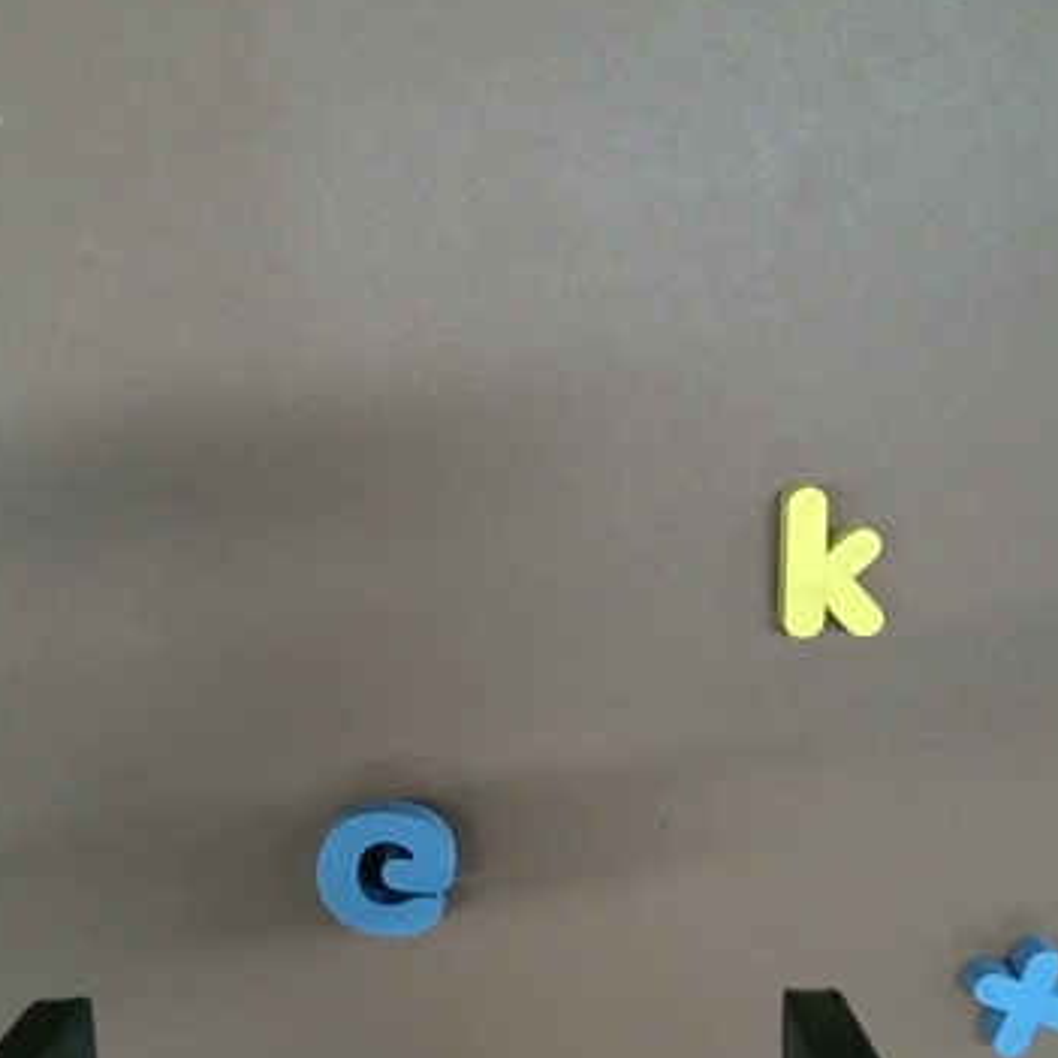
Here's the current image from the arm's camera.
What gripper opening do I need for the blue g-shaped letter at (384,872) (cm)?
It measures about 3.2 centimetres.
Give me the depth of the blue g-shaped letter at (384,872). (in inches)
Approximately 10.5 inches.
